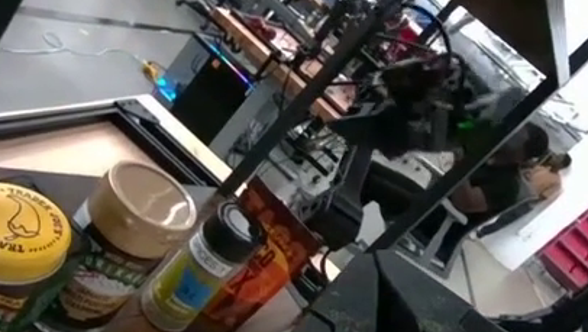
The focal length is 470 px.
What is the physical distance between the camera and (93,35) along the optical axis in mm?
3065

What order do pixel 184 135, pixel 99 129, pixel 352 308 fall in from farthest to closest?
pixel 184 135, pixel 99 129, pixel 352 308

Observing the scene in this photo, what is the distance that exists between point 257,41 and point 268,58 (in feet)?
0.387

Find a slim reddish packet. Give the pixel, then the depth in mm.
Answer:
[271, 257], 465 mm

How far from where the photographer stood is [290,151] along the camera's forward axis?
3.574 meters

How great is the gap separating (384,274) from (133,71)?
3207mm

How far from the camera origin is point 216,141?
2.530 meters

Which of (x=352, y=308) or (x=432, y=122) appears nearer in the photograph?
(x=352, y=308)

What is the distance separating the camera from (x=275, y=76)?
2253 millimetres

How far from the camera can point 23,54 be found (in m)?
2.366

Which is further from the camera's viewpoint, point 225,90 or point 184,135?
point 225,90

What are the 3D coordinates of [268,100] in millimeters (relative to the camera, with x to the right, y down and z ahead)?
(-120, -316, 2338)

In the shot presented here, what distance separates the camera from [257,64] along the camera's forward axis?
2265 mm

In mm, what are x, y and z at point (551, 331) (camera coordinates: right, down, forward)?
(393, 252, 674)

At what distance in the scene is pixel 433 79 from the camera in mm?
558

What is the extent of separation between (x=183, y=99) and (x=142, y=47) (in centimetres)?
106.0

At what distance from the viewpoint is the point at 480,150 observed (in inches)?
22.17

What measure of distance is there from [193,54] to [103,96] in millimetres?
529
